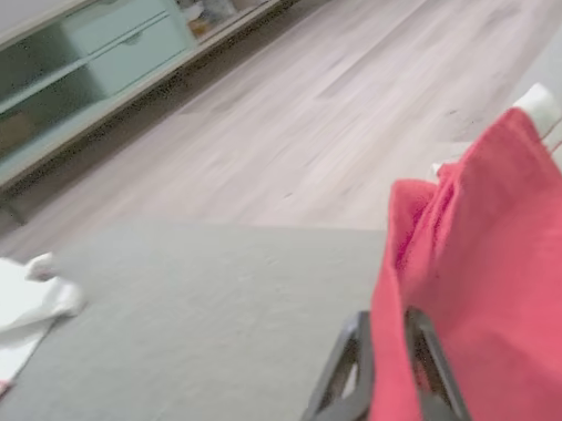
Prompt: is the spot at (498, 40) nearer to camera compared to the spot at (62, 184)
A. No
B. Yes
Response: B

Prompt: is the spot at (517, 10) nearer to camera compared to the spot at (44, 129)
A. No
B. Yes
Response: B

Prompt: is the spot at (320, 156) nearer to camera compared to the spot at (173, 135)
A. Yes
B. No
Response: A

